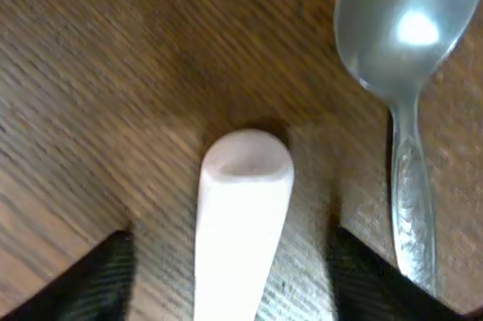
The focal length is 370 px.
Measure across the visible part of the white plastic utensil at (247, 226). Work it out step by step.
Real size ≈ 2.1 cm
Edges: (196, 223), (280, 228)
Size in pixels = √((280 - 196)² + (228 - 223)²) = 84 px
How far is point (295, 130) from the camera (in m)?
0.089
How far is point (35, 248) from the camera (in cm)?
9.9
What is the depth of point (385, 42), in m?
0.073
